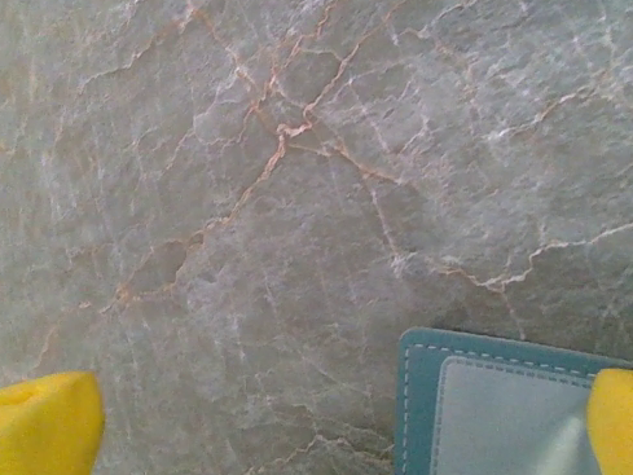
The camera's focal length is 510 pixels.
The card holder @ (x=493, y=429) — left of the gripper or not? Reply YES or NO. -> NO
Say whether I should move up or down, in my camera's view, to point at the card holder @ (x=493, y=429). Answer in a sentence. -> For the jaws to point directly at the card holder @ (x=493, y=429), the camera frame direction is down.
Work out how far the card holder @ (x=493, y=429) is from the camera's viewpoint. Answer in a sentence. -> From the viewpoint of this photo, the card holder @ (x=493, y=429) is 11 centimetres away.
